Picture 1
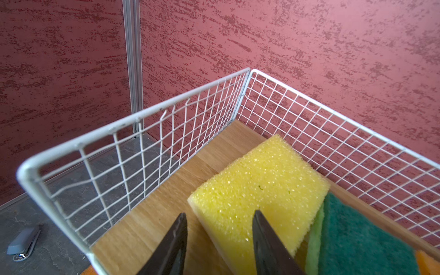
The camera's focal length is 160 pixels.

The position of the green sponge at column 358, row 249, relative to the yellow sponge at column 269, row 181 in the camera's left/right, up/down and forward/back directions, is 0.059 m right, 0.041 m down and 0.014 m back.
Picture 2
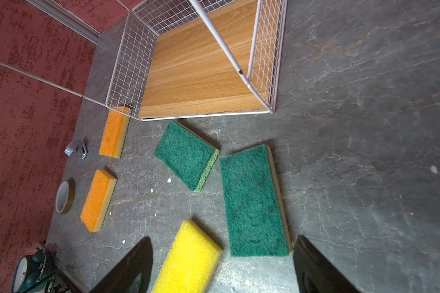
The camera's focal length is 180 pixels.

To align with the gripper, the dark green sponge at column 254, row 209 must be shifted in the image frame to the left.
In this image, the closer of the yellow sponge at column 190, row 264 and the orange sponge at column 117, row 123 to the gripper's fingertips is the yellow sponge.
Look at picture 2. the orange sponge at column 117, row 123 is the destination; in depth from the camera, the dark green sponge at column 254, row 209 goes farther
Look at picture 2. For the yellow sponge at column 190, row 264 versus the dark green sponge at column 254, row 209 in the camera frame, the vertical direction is down.
